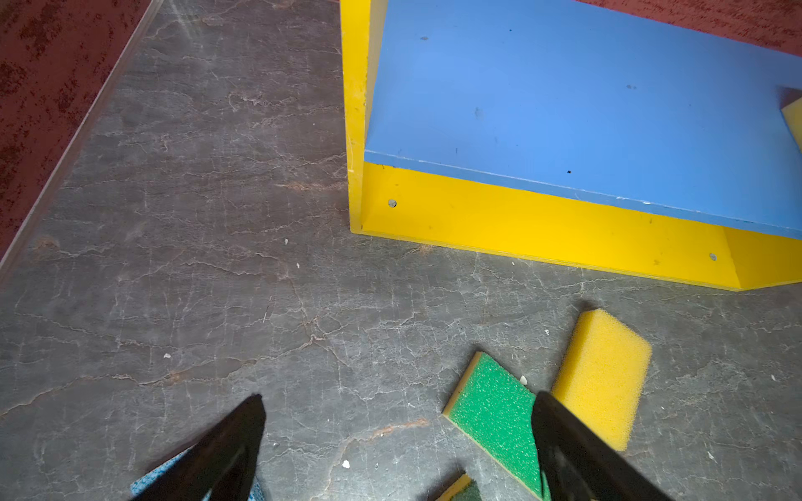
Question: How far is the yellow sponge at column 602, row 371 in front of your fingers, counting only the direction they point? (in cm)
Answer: 14.1 centimetres from the fingertips.

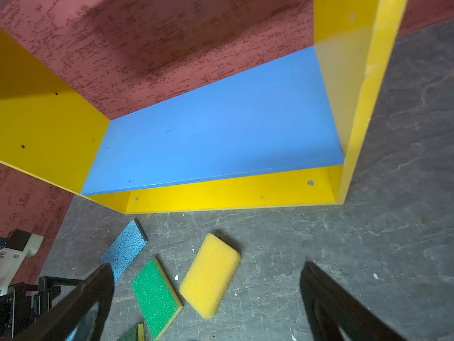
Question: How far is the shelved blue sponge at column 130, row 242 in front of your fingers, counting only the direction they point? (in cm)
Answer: 27.7 centimetres from the fingertips.

